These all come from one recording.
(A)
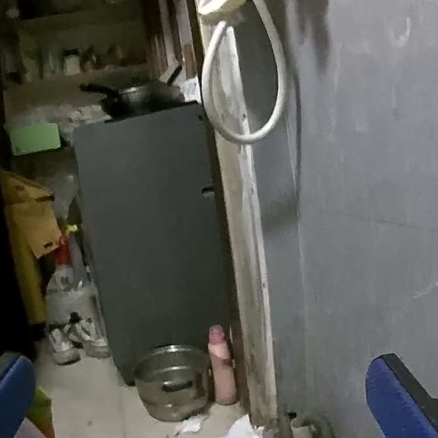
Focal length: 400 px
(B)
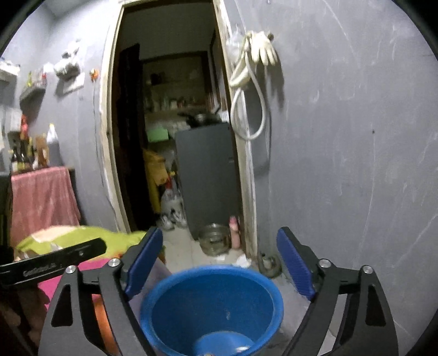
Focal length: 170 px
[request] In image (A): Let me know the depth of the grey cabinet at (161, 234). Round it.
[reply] About 120 centimeters.
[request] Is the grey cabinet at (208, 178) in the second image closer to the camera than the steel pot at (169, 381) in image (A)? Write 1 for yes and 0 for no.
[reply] 0
